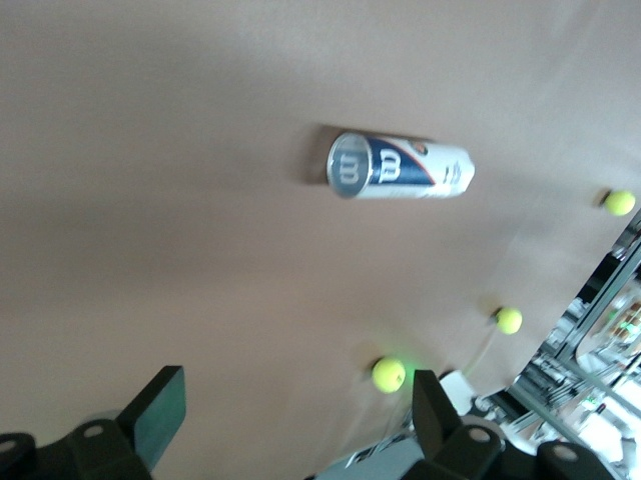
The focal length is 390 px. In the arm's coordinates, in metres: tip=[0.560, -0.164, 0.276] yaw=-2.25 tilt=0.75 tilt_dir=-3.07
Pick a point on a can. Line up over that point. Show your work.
Can: pixel (401, 167)
Where the gripper would land: (147, 168)
Offset right in the picture: about 0.262 m
Offset up in the picture: about -0.043 m
Picture right, in the arm's axes = (cos(yaw), sin(yaw)) = (cos(-2.25), sin(-2.25)) = (-0.628, -0.778)
Picture up, in the arm's axes = (-sin(yaw), cos(yaw)) = (0.778, -0.628)
Move = offset right * picture right + offset up * picture up = 0.262 * (-0.628, -0.778) + (-0.043) * (0.778, -0.628) = (-0.198, -0.177) m
New position = tip + move = (0.560, -0.164) + (-0.198, -0.177) = (0.362, -0.341) m
Distance to move = sqrt((-0.198)^2 + (-0.177)^2) = 0.266 m
Lined up already (within 0.02 m)? 0.266 >= 0.02, so no
